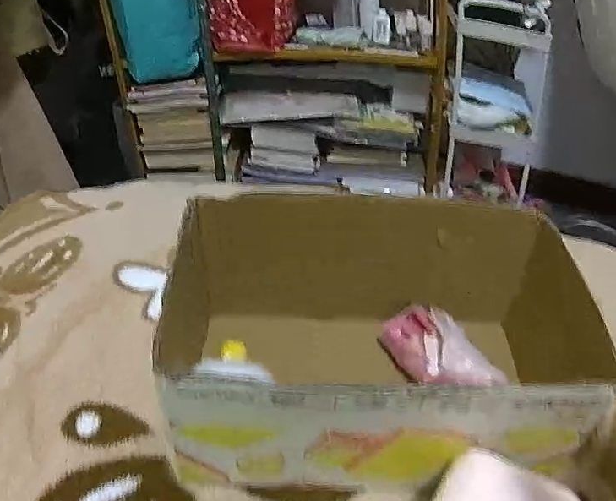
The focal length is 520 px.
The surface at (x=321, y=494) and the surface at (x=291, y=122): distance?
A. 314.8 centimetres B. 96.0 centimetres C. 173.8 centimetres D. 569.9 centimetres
B. 96.0 centimetres
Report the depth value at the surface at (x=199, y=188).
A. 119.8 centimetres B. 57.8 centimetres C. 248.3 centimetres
B. 57.8 centimetres
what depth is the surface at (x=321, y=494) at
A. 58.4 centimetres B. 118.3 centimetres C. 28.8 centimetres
C. 28.8 centimetres
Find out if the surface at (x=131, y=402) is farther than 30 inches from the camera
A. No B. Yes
A. No
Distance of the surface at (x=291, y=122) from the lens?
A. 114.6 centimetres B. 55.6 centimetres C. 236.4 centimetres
A. 114.6 centimetres
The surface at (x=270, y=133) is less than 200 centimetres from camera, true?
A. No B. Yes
B. Yes
